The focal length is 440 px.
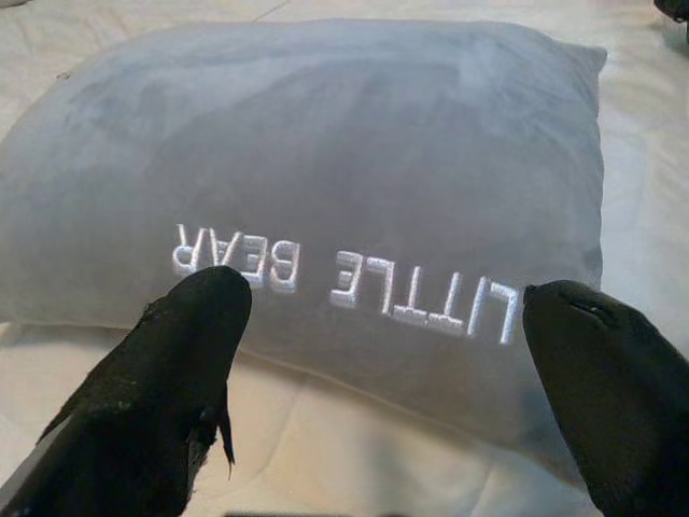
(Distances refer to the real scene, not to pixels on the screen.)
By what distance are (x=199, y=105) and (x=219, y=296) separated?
16.6 centimetres

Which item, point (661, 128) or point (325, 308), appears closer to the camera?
point (325, 308)

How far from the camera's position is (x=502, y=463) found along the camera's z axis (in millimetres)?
257

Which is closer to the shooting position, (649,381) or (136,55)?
(649,381)

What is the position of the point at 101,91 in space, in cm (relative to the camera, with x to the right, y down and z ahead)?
(-13.8, -9.6, 24.7)

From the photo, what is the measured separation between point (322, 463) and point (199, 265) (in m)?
0.145

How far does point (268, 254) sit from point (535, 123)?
13.9 cm

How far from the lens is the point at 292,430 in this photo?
27.7cm

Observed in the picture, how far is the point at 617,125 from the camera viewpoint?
0.349 m

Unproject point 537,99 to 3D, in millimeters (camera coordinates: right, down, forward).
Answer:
(94, -79, 214)

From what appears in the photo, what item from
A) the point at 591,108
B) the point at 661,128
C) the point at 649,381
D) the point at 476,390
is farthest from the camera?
the point at 661,128

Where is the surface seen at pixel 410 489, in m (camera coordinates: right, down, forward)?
(0.038, 0.134, 0.257)

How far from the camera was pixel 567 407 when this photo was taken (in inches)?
3.17

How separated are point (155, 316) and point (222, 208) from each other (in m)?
0.135

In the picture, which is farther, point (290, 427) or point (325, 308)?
point (290, 427)

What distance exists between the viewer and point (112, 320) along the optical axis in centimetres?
24.9

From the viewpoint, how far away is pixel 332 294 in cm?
19.1

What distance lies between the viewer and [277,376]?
294 millimetres

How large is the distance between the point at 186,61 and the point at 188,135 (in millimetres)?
56

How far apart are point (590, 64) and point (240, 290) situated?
296 mm

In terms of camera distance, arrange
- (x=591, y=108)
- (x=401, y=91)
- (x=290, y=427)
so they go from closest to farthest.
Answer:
(x=401, y=91), (x=591, y=108), (x=290, y=427)

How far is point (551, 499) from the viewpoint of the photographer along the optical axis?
0.264 m

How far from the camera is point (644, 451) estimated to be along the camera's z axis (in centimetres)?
6.2
